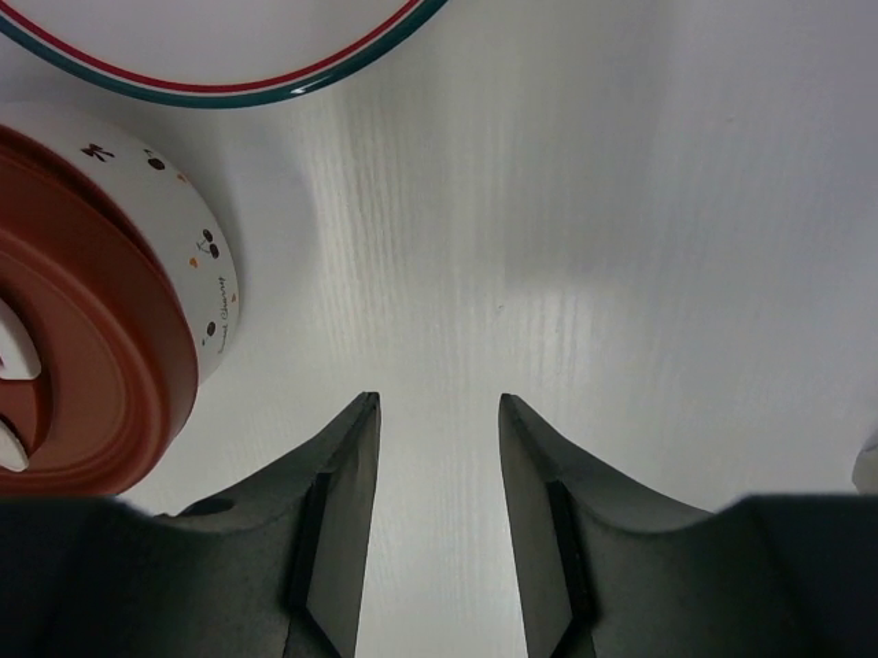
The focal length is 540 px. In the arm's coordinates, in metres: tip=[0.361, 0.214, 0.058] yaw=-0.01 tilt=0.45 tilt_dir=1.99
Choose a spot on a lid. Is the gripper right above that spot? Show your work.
Lid: at (99, 366)
Spot straight below the gripper: (466, 327)
Error right in the picture ~ -0.088 m
Error up in the picture ~ 0.014 m (measured in the arm's xy plane; from this camera angle, the point appears below the landing spot)
Picture right, in the arm's axes = (cos(yaw), sin(yaw)) = (cos(-0.01), sin(-0.01)) = (1.000, -0.010)
Picture up, in the arm's axes = (-sin(yaw), cos(yaw)) = (0.010, 1.000)
Move = error right * picture right + error up * picture up = -0.088 * (1.000, -0.010) + 0.014 * (0.010, 1.000) = (-0.088, 0.015) m
New position = tip + move = (0.361, 0.214) + (-0.088, 0.015) = (0.273, 0.229) m
Distance to move = sqrt((-0.088)**2 + 0.015**2) = 0.089 m
Lined up (within 0.02 m)? 0.089 >= 0.02, so no
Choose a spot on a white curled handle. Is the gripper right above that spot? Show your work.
White curled handle: at (19, 359)
Spot straight below the gripper: (466, 327)
Error right in the picture ~ -0.107 m
Error up in the picture ~ 0.017 m (measured in the arm's xy plane; from this camera angle, the point appears below the landing spot)
Picture right, in the arm's axes = (cos(yaw), sin(yaw)) = (cos(-0.01), sin(-0.01)) = (1.000, -0.010)
Picture up, in the arm's axes = (-sin(yaw), cos(yaw)) = (0.010, 1.000)
Move = error right * picture right + error up * picture up = -0.107 * (1.000, -0.010) + 0.017 * (0.010, 1.000) = (-0.107, 0.018) m
New position = tip + move = (0.361, 0.214) + (-0.107, 0.018) = (0.254, 0.232) m
Distance to move = sqrt((-0.107)**2 + 0.018**2) = 0.109 m
Lined up (within 0.02 m)? 0.109 >= 0.02, so no
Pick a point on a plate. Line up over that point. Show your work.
Plate: at (194, 54)
Spot straight below the gripper: (466, 327)
Error right in the picture ~ -0.075 m
Error up in the picture ~ 0.089 m
Picture right, in the arm's axes = (cos(yaw), sin(yaw)) = (cos(-0.01), sin(-0.01)) = (1.000, -0.010)
Picture up, in the arm's axes = (-sin(yaw), cos(yaw)) = (0.010, 1.000)
Move = error right * picture right + error up * picture up = -0.075 * (1.000, -0.010) + 0.089 * (0.010, 1.000) = (-0.074, 0.090) m
New position = tip + move = (0.361, 0.214) + (-0.074, 0.090) = (0.287, 0.304) m
Distance to move = sqrt((-0.074)**2 + 0.090**2) = 0.117 m
Lined up to begin with (within 0.02 m)? 0.117 >= 0.02, so no
